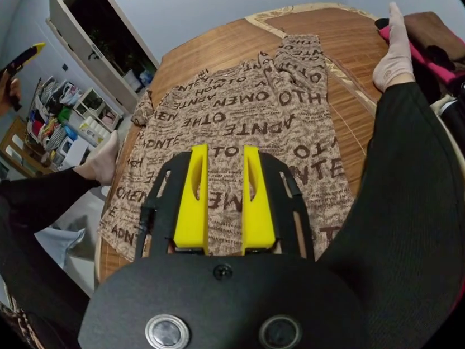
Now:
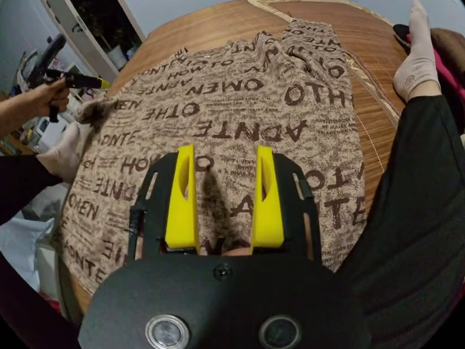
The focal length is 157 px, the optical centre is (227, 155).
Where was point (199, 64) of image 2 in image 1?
[219, 82]
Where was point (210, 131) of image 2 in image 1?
[234, 131]
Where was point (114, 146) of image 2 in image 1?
[161, 148]
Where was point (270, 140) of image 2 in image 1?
[275, 132]
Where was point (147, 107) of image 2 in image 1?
[184, 118]
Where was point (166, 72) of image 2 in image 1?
[193, 89]
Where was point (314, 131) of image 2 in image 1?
[300, 120]
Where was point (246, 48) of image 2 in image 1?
[254, 67]
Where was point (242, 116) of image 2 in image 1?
[255, 119]
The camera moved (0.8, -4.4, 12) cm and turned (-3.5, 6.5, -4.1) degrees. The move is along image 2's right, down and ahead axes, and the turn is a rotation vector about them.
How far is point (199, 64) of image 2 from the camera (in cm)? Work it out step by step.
Same point in image 1: (219, 82)
Lens distortion: too large to triangulate
Depth by eye ~ 37.6 cm
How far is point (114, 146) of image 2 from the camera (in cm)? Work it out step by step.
Same point in image 1: (161, 148)
Lens distortion: too large to triangulate
Depth by eye ~ 30.6 cm
